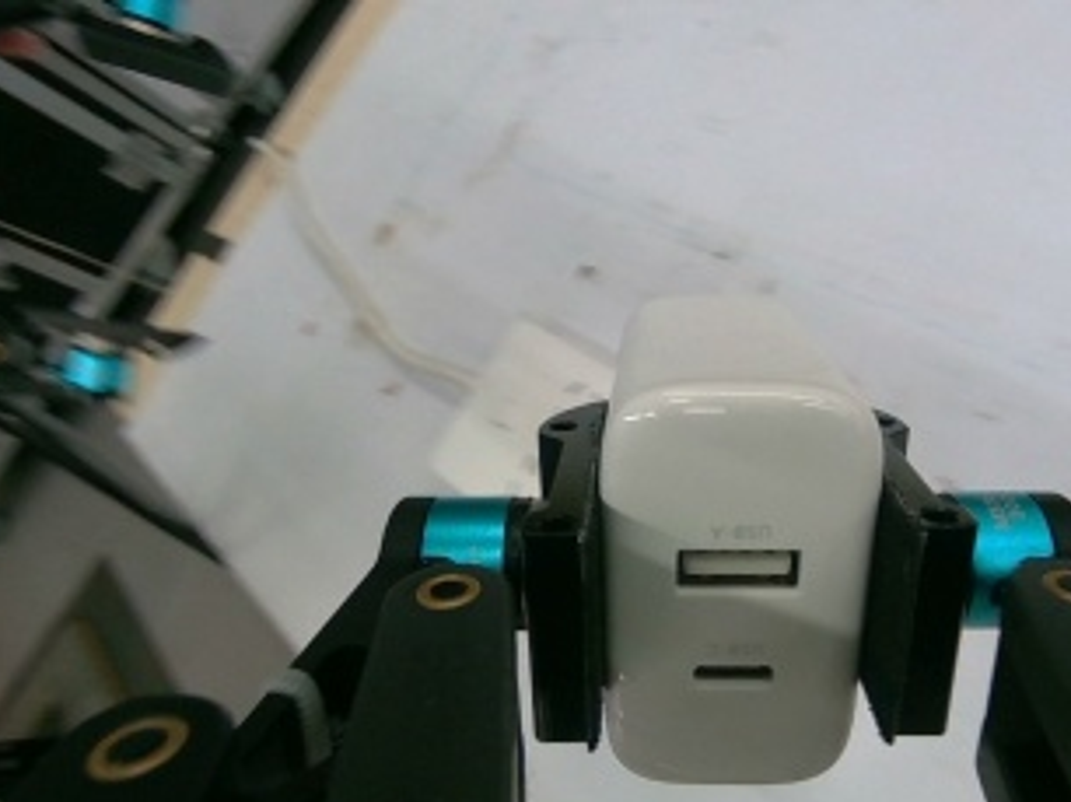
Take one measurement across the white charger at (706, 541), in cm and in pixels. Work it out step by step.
Actual size: about 3.0 cm
Edge pixels: (607, 541), (869, 541)
Size in the image = 869 - 607 = 262 px
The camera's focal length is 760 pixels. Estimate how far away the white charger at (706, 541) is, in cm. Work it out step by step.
Distance from the camera = focal length * actual size / size in the image = 760 * 3.0 / 262 = 8.7 cm
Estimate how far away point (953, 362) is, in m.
0.302
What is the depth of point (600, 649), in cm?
8.9
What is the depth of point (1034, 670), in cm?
6.4
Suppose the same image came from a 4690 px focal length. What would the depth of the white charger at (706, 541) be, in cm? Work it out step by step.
Distance from the camera = focal length * actual size / size in the image = 4690 * 3.0 / 262 = 53.7 cm
